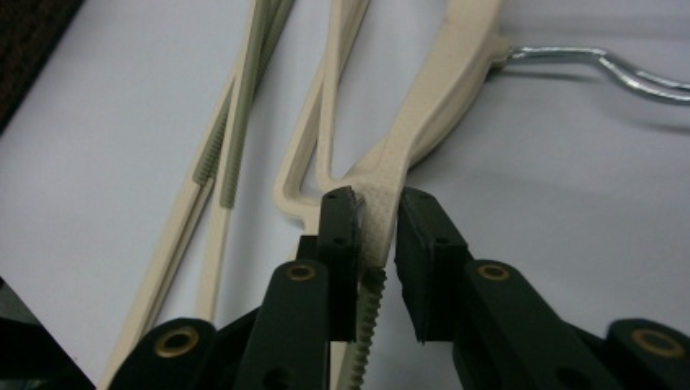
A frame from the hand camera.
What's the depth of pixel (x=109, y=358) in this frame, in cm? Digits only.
17.3
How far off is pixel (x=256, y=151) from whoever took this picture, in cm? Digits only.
17.4
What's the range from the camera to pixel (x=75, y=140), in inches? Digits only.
10.0
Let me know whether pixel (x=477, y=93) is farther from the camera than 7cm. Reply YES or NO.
YES
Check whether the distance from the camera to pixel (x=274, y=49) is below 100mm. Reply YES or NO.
NO
